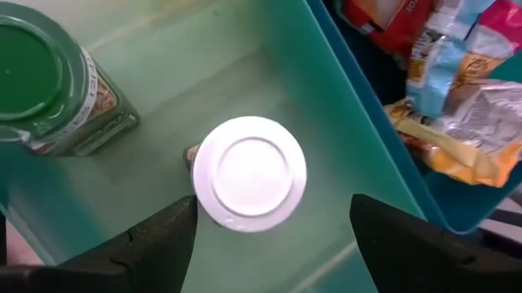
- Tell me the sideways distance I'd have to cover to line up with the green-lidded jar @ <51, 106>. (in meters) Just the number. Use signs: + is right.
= -0.075
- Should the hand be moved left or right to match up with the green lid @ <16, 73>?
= left
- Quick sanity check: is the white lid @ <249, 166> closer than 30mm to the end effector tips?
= yes
